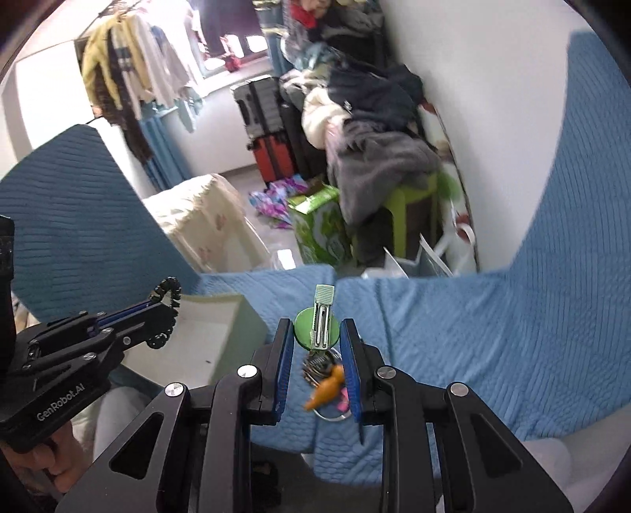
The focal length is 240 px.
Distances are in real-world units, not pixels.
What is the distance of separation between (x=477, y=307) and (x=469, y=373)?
0.130m

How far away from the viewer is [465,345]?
1.060 ft

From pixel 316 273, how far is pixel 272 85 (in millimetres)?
1315

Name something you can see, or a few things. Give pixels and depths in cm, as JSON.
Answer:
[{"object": "green round hair clip", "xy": [318, 330], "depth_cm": 11.8}]

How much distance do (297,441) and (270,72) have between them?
2173 mm

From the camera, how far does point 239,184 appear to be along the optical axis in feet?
6.746

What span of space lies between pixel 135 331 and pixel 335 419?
28.9 cm

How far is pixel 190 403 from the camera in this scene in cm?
6.3

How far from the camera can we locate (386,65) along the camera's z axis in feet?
3.045

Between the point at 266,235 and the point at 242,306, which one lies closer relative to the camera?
the point at 242,306

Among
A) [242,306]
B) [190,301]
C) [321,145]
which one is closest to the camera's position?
[242,306]

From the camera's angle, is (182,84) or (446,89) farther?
(182,84)

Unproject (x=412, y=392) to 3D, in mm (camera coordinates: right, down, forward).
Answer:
(32, 42, 66)

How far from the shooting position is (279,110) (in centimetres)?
126.7

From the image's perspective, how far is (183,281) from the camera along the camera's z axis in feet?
1.749

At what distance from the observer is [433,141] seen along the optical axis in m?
0.708

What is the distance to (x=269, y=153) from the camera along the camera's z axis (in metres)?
1.497

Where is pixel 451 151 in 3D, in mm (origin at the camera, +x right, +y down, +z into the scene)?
(489, -393, 689)
